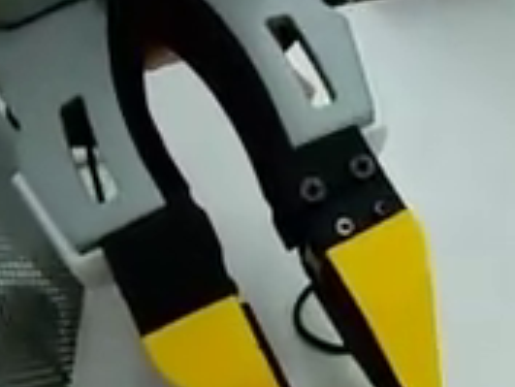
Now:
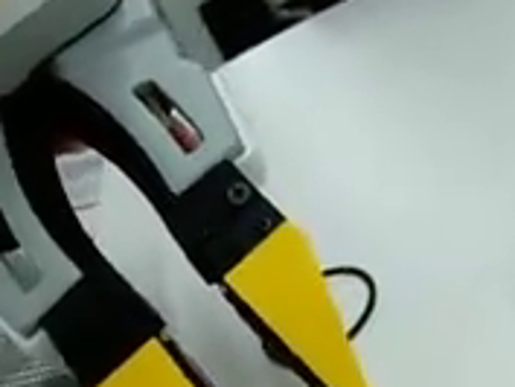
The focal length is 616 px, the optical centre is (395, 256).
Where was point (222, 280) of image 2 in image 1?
[318, 252]
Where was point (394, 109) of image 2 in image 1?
[459, 115]
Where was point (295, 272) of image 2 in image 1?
[404, 266]
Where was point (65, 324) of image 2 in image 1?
[129, 250]
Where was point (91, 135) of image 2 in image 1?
[198, 54]
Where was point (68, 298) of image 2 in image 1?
[142, 223]
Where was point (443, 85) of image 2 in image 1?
[514, 107]
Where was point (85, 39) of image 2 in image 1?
out of view
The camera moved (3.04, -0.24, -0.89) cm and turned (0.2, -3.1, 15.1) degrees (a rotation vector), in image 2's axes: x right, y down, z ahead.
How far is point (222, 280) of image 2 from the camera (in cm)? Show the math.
In image 1: (318, 252)
Lens distortion: small
With the camera's turn undone = (318, 252) rotated by (-0.2, 3.1, -15.1) degrees = (353, 270)
Shift in x = 353 - 222 = 131 px
Pixels from centre = 353 - 395 = -42 px
Depth = (focal length × move right - pixels from centre × move ahead) / shift = (616 × 3.04 - (-42) × (-0.89)) / 131 = (1872.64 - 37.38) / 131 = 1835.26 / 131 = 14.0 cm
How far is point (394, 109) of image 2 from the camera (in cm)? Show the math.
In image 1: (459, 115)
Lens distortion: small
With the camera's turn undone = (459, 115) rotated by (-0.2, 3.1, -15.1) degrees = (453, 100)
Shift in x = 453 - 394 = 59 px
Pixels from centre = 453 - 395 = 58 px
Depth = (focal length × move right - pixels from centre × move ahead) / shift = (616 × 3.04 - 58 × (-0.89)) / 59 = (1872.64 - (-51.62)) / 59 = 1924.26 / 59 = 32.6 cm
